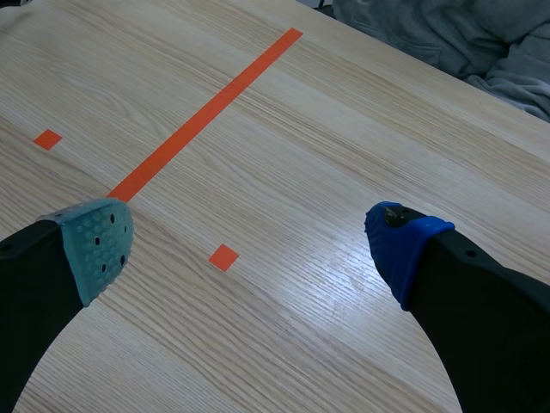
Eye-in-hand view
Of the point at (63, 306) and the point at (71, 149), the point at (63, 306) is higher.
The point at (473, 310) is 224 mm above the table.
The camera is 294 mm above the table.
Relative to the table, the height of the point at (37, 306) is 204 mm.
